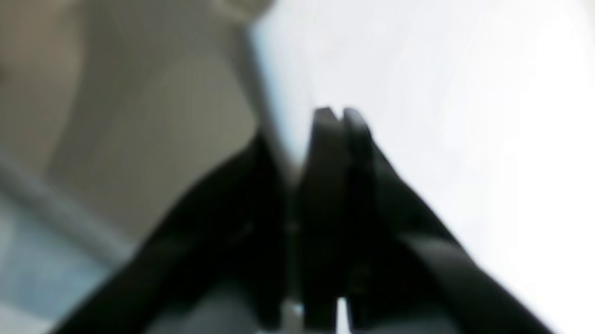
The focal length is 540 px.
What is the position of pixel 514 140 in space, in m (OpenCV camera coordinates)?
(0.155, -0.019, 0.379)

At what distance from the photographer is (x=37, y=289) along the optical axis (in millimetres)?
151

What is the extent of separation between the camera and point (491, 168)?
35.0 centimetres

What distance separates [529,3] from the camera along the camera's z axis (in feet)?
1.404

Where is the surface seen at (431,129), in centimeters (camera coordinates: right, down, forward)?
(7.7, -2.1, 30.7)

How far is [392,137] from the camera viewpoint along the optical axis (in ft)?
0.922

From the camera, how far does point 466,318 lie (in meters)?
0.065

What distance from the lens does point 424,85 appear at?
0.308 m

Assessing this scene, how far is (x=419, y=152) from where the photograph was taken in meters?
0.297

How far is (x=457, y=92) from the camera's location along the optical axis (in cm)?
33.2

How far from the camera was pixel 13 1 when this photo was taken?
159 millimetres

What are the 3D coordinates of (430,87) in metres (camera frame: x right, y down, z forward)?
(0.078, -0.046, 0.311)

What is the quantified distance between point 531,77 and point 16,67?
1.221 ft
